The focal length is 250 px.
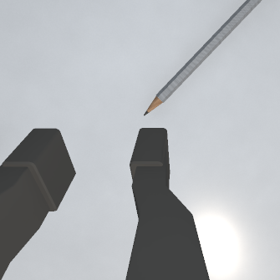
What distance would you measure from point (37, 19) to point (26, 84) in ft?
0.140

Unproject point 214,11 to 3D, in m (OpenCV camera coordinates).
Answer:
(0.052, -0.091, 0.167)

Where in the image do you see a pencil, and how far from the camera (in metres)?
(209, 47), 0.165 metres

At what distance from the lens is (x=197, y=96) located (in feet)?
0.586

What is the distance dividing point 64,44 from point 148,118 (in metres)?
0.074

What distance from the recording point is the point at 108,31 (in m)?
0.175

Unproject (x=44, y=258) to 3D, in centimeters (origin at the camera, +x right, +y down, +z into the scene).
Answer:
(-7.2, 9.2, 21.1)

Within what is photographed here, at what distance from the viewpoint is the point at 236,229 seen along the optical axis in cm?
19.7

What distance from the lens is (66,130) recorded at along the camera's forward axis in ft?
0.624

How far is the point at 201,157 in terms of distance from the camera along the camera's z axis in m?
0.187

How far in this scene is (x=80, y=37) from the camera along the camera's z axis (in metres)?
0.177

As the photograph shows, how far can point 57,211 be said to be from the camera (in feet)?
0.665

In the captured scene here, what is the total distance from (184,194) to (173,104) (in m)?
0.072

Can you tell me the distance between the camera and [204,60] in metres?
0.173
